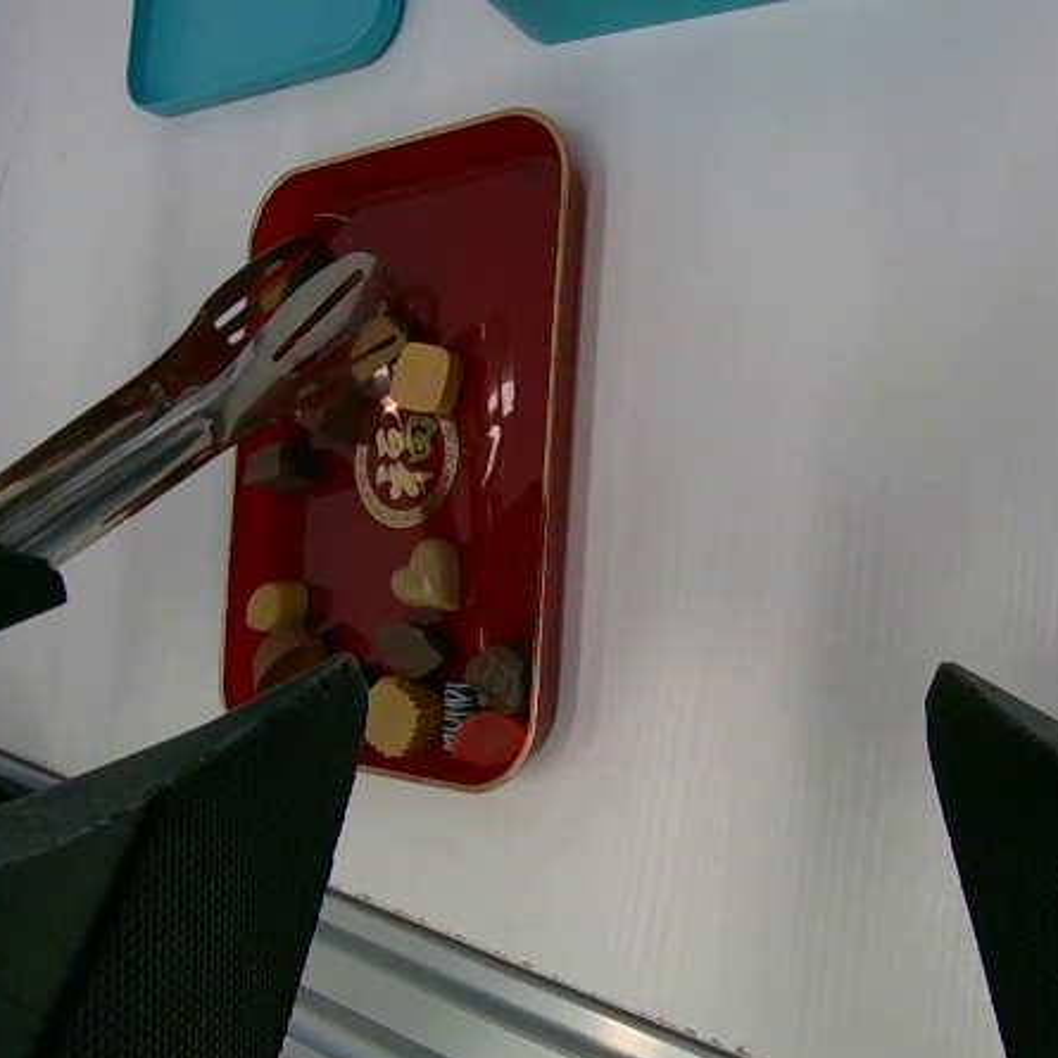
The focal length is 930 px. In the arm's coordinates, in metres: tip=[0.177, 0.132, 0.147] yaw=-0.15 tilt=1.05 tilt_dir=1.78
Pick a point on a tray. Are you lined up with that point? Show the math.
Tray: pixel (469, 208)
Spot straight below the gripper: (898, 666)
Error right in the image ≈ -0.163 m
Error up in the image ≈ 0.173 m
Image right, in the arm's axes = (cos(yaw), sin(yaw)) = (cos(-0.15), sin(-0.15)) = (0.989, -0.149)
Image up, in the arm's axes = (-sin(yaw), cos(yaw)) = (0.149, 0.989)
Move = error right · image right + error up · image up = -0.163 · (0.989, -0.149) + 0.173 · (0.149, 0.989) = (-0.135, 0.195) m
Target = tip + move = (0.177, 0.132) + (-0.135, 0.195) = (0.042, 0.327) m
Distance to move = √((-0.135)² + 0.195²) = 0.237 m
Lined up (within 0.02 m)? 0.237 ≥ 0.02, so no
